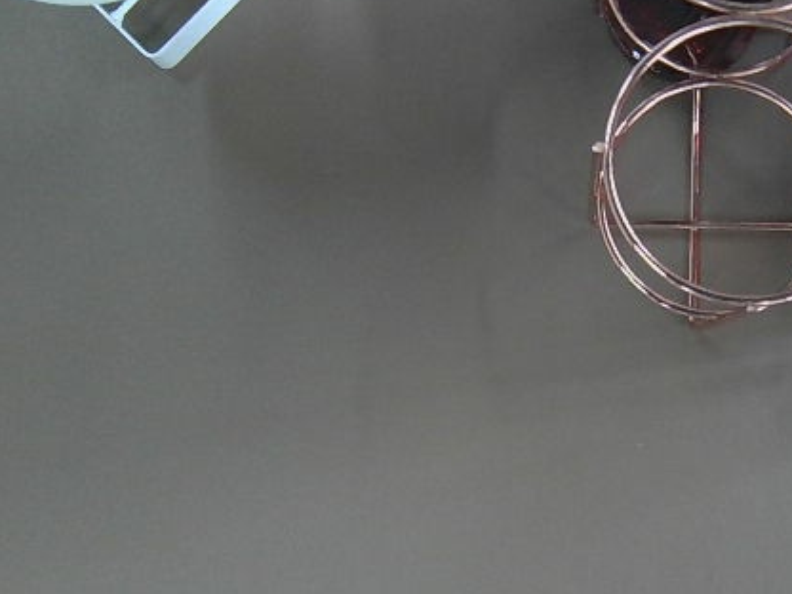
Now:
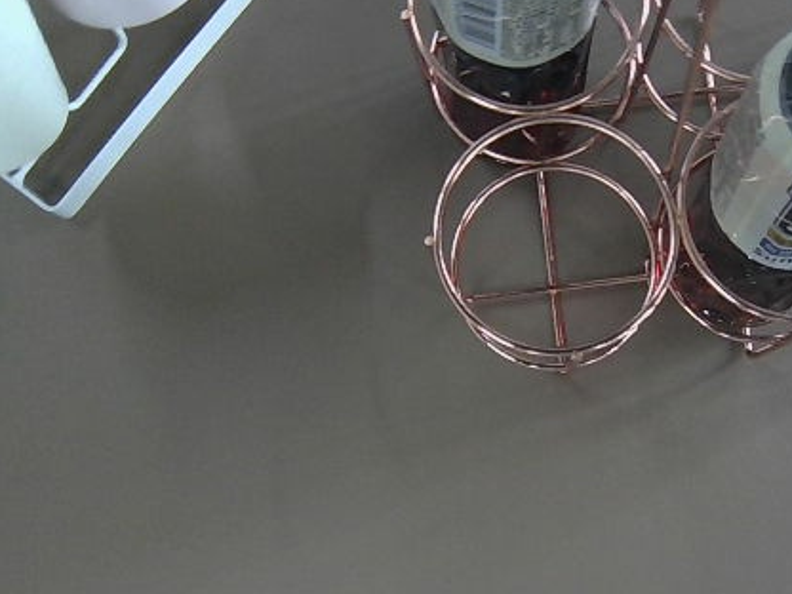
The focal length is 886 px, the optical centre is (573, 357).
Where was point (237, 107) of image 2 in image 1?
out of view
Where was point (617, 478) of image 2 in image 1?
[732, 446]
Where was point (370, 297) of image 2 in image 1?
[487, 205]
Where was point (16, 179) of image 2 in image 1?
[114, 15]
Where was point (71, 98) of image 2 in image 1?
out of view
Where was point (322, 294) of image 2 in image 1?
[435, 194]
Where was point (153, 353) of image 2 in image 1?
[243, 232]
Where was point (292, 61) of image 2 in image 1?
out of view
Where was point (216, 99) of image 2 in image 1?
out of view
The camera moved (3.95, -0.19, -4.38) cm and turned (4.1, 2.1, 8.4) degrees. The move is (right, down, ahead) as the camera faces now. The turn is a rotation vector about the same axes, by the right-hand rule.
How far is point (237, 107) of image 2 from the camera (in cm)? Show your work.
Same point in image 1: out of view, so can't triangulate
Depth ≈ 43.3 cm
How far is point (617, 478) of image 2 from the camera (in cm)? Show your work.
Same point in image 1: (732, 446)
Lens distortion: small
Without the rotation = (732, 446) rotated by (-4.1, -2.1, -8.4) degrees = (716, 488)
Disparity in x = 716 - 617 = 99 px
Pixels from centre = 716 - 573 = 143 px
Depth = (focal length · move right - pixels from centre · move ahead) / disparity = (886 · 3.95 - 143 · (-4.38)) / 99 = (3499.7 - (-626.34)) / 99 = 4126.04 / 99 = 41.7 cm
